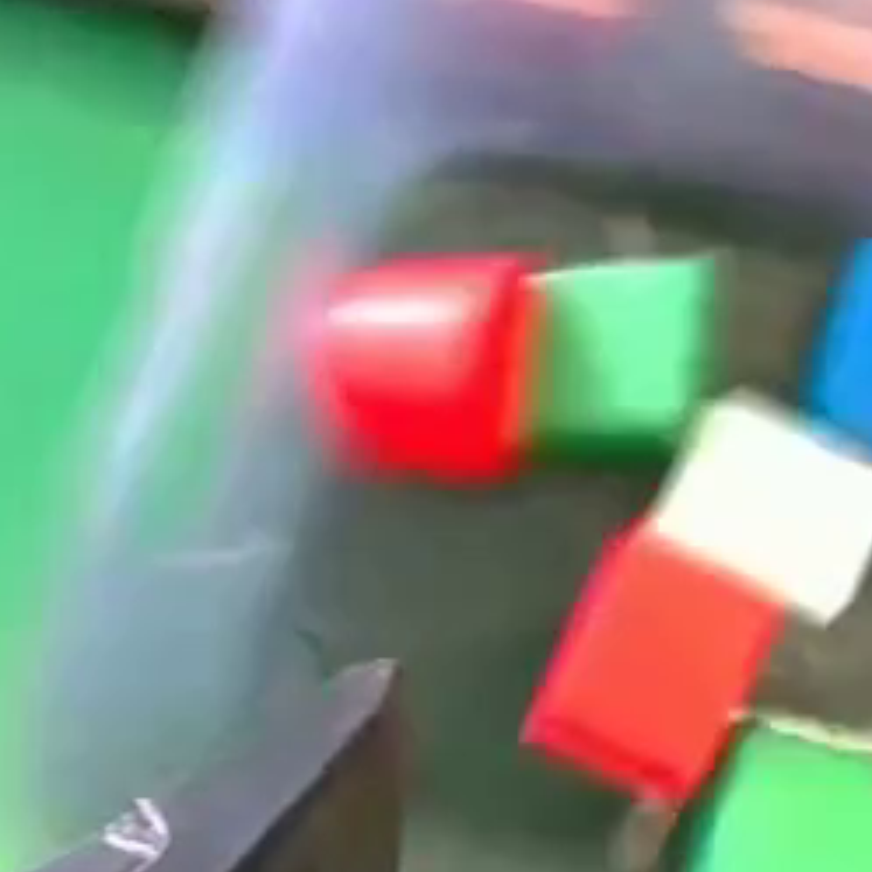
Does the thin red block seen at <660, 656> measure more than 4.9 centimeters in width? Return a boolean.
False
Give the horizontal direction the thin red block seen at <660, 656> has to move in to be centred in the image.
left
